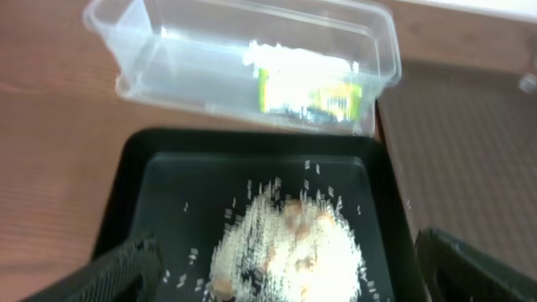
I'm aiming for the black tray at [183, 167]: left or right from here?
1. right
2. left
2.
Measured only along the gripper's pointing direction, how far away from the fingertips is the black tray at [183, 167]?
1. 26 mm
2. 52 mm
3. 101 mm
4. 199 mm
4.
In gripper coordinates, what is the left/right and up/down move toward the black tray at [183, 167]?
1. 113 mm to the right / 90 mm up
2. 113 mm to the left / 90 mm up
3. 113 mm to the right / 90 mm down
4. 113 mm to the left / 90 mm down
4.
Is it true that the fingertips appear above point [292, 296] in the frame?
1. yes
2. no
1.
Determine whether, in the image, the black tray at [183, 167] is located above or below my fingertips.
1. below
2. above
2.
